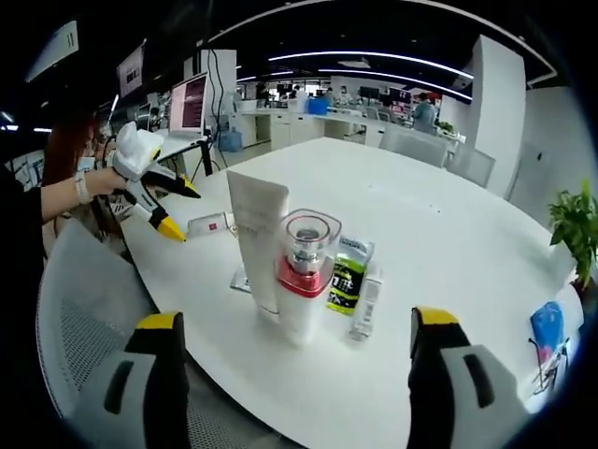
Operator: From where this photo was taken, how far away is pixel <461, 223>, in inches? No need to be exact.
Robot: approximately 16 in
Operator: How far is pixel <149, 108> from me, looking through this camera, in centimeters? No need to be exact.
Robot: approximately 93 cm
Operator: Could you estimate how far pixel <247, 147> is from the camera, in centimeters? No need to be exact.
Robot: approximately 353 cm
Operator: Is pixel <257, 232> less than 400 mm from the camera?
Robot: yes
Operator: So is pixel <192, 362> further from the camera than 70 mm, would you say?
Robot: yes
